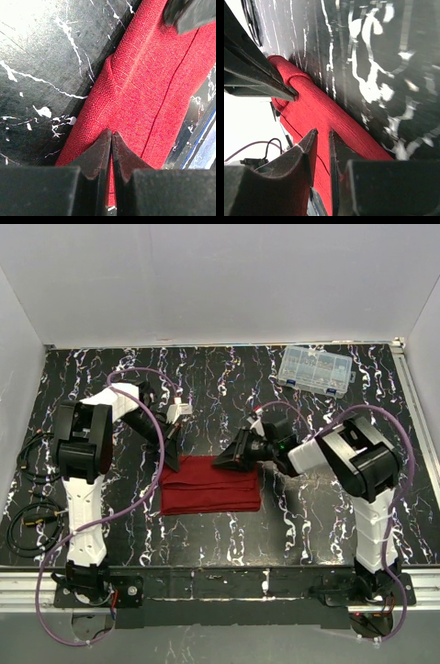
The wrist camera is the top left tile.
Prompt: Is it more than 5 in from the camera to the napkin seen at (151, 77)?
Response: yes

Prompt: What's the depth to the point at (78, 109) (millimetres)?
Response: 125 mm

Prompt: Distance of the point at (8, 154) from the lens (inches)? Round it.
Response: 4 in

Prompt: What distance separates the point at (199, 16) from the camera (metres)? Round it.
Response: 0.13 m

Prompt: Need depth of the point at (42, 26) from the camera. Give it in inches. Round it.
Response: 3 in

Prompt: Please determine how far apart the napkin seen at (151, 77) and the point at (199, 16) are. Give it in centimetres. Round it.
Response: 5 cm

